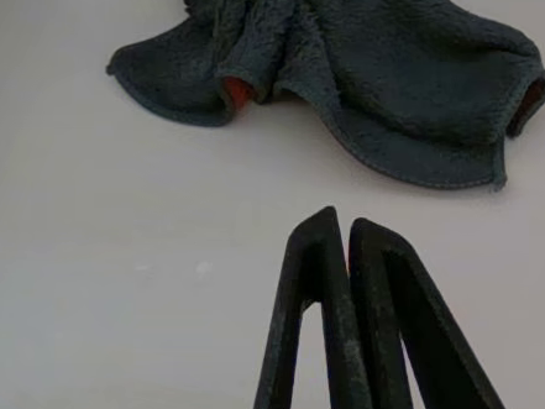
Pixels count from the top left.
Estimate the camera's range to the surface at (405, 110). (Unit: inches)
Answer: Approx. 13 inches
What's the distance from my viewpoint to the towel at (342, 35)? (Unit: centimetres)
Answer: Approx. 33 centimetres
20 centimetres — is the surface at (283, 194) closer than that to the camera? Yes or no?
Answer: No
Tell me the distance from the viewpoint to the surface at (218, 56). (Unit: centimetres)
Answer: Approx. 33 centimetres
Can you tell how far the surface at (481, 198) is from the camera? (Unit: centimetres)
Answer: Approx. 32 centimetres
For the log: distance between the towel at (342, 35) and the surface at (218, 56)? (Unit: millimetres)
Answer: Approx. 52 millimetres
